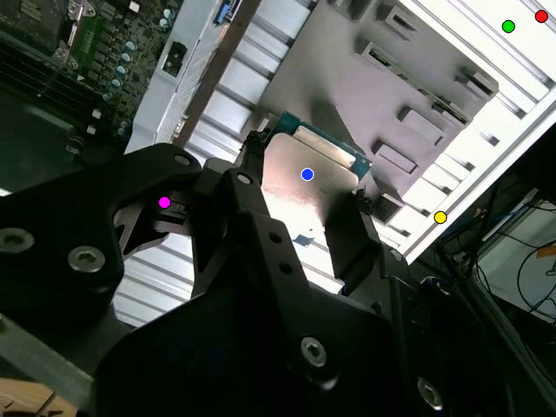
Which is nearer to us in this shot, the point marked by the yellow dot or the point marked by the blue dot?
the point marked by the blue dot
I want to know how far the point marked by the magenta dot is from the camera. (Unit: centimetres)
approximately 10.2 centimetres
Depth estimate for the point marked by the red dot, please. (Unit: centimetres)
approximately 34.8 centimetres
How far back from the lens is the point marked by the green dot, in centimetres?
approximately 35.3 centimetres
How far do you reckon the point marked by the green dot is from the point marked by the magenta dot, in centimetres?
approximately 41.5 centimetres
